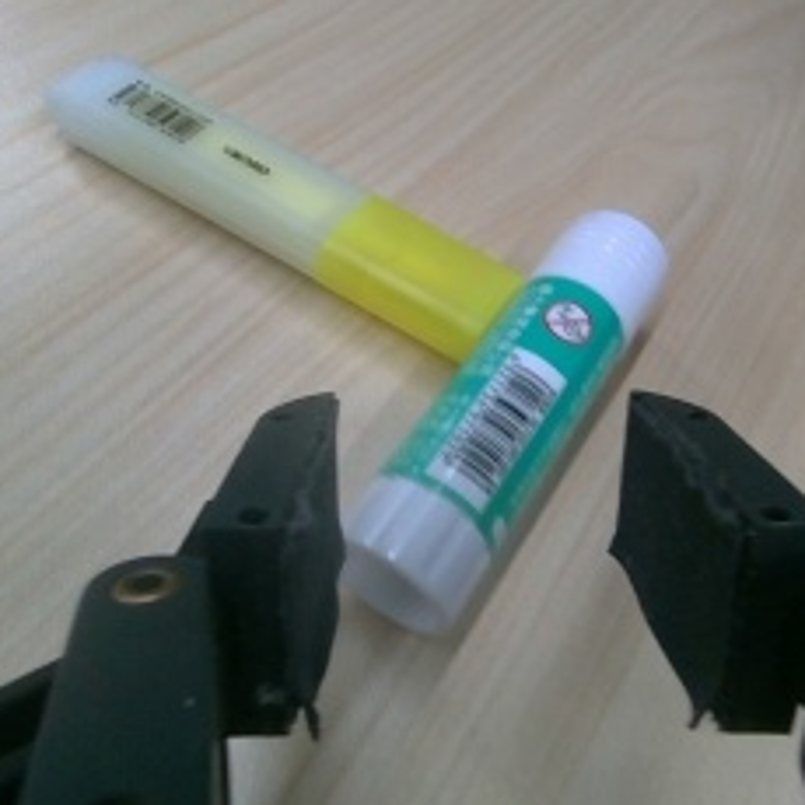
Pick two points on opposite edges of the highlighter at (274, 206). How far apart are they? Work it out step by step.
True span ≈ 2.3 cm
Opposite edges: (253, 244), (302, 159)
Span in pixels = √((302 − 253)² + (244 − 159)²) = 98 px
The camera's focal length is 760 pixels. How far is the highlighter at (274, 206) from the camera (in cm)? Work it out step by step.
Depth = focal length × true span ÷ span in pixels = 760 × 2.3 ÷ 98 = 17.8 cm
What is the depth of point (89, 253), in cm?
17.0
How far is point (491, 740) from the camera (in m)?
0.13
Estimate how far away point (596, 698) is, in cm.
13.6
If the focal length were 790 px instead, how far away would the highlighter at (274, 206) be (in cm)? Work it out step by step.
Depth = focal length × true span ÷ span in pixels = 790 × 2.3 ÷ 98 = 18.5 cm
